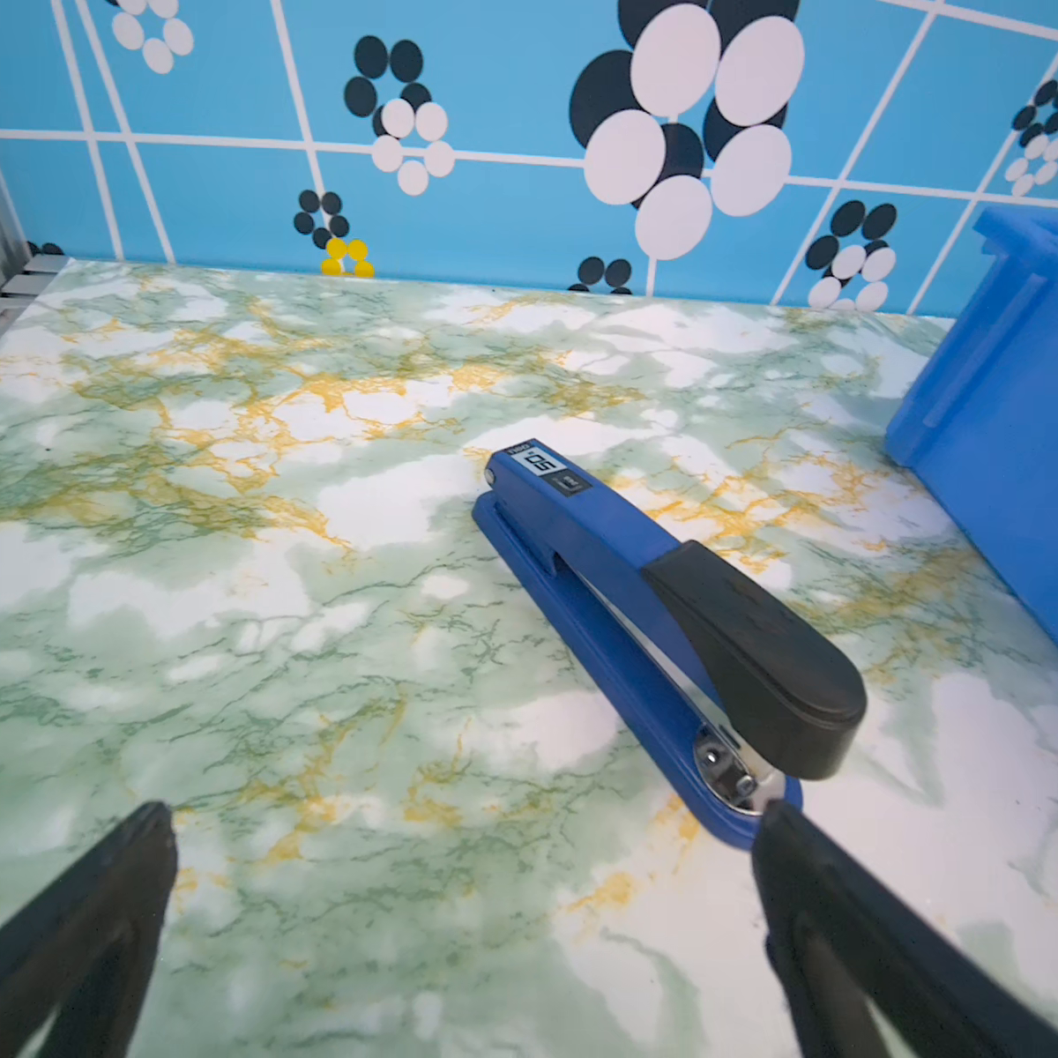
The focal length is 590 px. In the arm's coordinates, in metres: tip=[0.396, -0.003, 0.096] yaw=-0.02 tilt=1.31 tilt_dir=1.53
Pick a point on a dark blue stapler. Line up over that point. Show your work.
Dark blue stapler: pixel (738, 696)
Going straight down, the gripper lands at: (422, 974)
Error right in the picture ~ 0.083 m
Error up in the picture ~ 0.050 m
Picture right, in the arm's axes = (cos(yaw), sin(yaw)) = (cos(-0.02), sin(-0.02)) = (1.000, -0.020)
Picture up, in the arm's axes = (-sin(yaw), cos(yaw)) = (0.020, 1.000)
Move = error right * picture right + error up * picture up = 0.083 * (1.000, -0.020) + 0.050 * (0.020, 1.000) = (0.084, 0.048) m
Goal = tip + move = (0.396, -0.003) + (0.084, 0.048) = (0.480, 0.045) m
Distance to move = sqrt(0.084**2 + 0.048**2) = 0.097 m
Lined up to begin with (within 0.02 m)? 0.097 >= 0.02, so no
